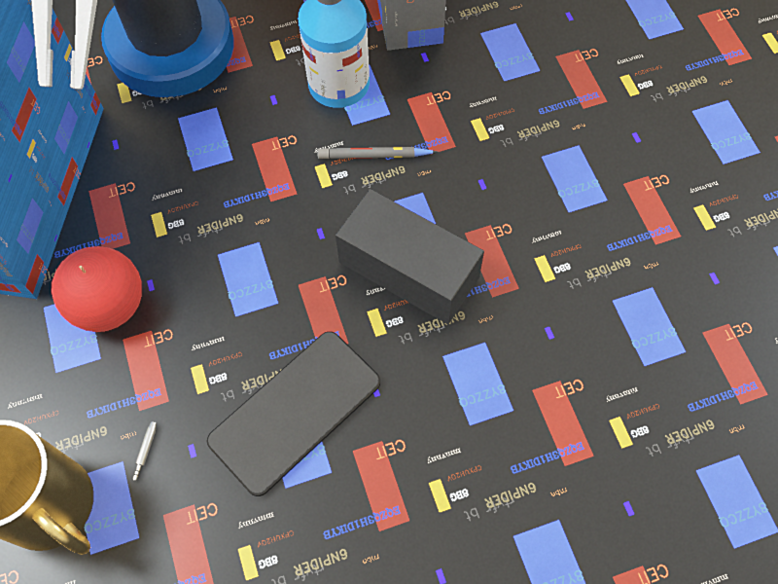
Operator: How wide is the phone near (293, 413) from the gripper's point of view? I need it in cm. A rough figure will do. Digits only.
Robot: 7
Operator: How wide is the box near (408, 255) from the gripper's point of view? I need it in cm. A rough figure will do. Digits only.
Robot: 8
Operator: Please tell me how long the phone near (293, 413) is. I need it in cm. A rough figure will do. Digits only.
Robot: 15
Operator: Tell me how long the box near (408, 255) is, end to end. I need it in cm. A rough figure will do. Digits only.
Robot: 13
